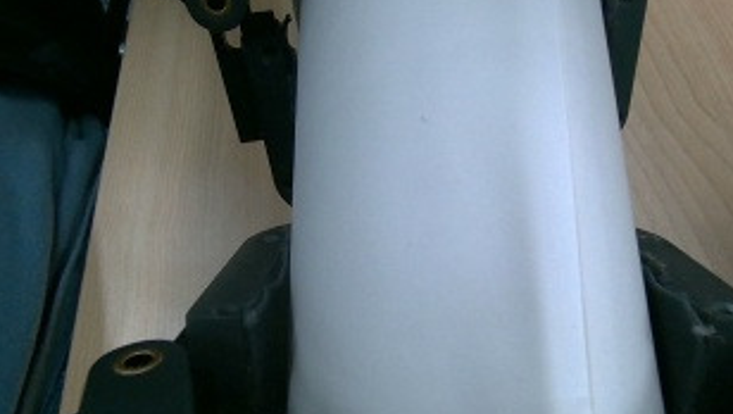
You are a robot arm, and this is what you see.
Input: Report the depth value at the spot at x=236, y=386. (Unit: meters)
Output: 0.068 meters
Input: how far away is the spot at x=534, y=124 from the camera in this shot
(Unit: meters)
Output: 0.070 meters
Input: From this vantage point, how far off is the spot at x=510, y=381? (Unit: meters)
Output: 0.059 meters
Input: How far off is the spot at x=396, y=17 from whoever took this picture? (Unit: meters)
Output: 0.076 meters
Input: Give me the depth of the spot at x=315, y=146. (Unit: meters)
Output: 0.079 meters
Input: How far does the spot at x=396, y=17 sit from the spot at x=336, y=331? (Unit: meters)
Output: 0.045 meters
